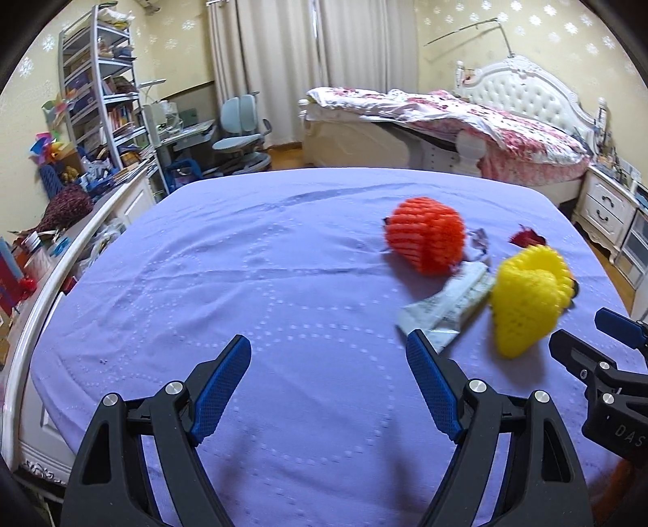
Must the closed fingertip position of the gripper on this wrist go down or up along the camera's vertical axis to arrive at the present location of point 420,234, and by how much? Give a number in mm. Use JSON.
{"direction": "up", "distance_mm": 64}

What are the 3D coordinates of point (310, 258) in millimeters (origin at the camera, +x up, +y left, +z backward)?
(13, 15, -232)

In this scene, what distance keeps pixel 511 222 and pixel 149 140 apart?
1996 mm

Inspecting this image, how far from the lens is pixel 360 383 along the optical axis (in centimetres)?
14.2

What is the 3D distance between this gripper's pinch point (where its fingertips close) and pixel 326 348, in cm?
3.6

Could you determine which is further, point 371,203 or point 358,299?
point 371,203

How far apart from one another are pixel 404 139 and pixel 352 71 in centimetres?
223.8

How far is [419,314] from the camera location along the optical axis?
0.15 metres

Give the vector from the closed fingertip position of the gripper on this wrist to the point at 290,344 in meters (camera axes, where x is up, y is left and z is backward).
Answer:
(-0.015, 0.024, -0.036)

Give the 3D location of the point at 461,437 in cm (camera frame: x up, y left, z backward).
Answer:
(-4.9, -4.1, -5.4)

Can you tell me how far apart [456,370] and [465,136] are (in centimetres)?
68.0

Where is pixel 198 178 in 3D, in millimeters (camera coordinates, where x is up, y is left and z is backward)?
(709, 964, -1609)

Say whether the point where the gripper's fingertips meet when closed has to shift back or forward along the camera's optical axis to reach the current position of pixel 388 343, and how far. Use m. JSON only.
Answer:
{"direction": "forward", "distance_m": 0.030}

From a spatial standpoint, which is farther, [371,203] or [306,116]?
[306,116]

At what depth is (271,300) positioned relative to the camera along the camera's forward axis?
198 mm

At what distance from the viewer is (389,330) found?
16.8 centimetres

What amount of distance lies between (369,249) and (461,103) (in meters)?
2.33

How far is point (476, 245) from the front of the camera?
0.671 ft

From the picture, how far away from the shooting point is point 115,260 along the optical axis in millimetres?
272

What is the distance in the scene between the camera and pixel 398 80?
2.32 m

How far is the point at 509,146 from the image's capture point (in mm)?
565

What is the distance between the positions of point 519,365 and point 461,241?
4.19 inches

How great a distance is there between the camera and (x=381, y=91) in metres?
2.38

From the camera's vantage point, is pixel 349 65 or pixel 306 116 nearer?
pixel 306 116

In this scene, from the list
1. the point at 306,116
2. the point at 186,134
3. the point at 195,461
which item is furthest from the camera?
the point at 306,116

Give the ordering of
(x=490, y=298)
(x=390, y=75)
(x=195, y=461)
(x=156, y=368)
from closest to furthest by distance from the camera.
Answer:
(x=195, y=461)
(x=156, y=368)
(x=490, y=298)
(x=390, y=75)

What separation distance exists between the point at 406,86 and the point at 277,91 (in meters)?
1.64
